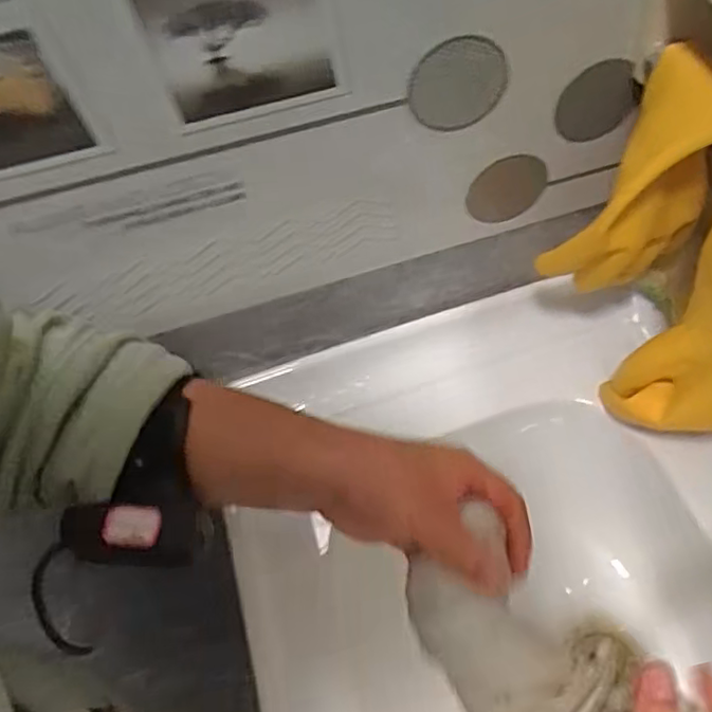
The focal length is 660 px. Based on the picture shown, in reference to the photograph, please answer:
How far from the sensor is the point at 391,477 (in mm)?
385

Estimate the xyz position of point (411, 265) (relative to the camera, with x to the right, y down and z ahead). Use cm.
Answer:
(4.8, -7.9, 56.1)

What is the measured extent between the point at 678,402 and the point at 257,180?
13.67 inches

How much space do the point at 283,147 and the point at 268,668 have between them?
0.42 meters

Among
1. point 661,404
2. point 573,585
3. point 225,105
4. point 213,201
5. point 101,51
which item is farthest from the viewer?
point 573,585

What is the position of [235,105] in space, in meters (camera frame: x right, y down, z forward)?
(-0.070, -0.149, 0.392)

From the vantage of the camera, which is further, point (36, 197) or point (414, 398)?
point (414, 398)

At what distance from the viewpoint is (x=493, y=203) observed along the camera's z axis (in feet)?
1.72

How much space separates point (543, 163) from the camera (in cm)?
50.2

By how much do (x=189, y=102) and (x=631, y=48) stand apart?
30.0 centimetres

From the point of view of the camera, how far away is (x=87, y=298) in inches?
18.92

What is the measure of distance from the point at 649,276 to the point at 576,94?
0.22m

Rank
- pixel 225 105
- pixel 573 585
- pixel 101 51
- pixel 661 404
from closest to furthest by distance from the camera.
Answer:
1. pixel 101 51
2. pixel 225 105
3. pixel 661 404
4. pixel 573 585

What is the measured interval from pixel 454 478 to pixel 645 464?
0.27m

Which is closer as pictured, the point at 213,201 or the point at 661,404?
the point at 213,201

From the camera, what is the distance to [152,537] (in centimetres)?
36.3

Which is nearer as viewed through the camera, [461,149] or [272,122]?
[272,122]

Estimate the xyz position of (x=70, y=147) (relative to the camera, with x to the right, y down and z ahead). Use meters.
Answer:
(-0.160, -0.119, 0.388)

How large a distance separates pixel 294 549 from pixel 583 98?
0.44m

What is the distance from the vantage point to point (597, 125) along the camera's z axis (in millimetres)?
484

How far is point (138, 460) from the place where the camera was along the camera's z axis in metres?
0.38

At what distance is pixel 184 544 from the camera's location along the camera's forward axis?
364mm

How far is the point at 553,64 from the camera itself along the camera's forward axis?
428 millimetres
